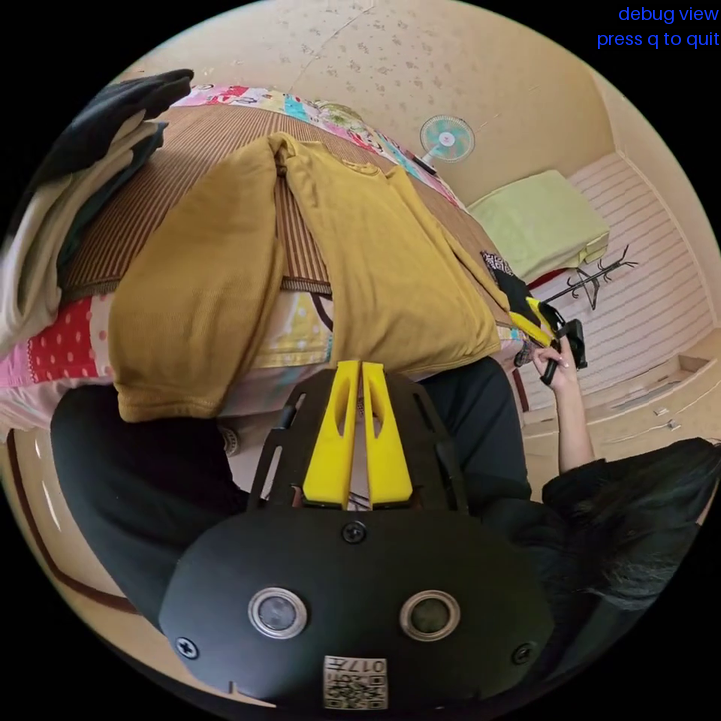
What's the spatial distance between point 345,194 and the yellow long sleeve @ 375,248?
Best guess: 148 millimetres.
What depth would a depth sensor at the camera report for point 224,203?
Its depth is about 155 millimetres.
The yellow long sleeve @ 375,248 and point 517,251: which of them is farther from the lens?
Point 517,251, it's more distant.
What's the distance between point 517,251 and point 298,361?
They're about 2327 millimetres apart.
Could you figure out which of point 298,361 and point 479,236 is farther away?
That would be point 479,236.
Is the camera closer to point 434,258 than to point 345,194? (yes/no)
no
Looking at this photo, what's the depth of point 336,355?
Somewhere near 231 millimetres.
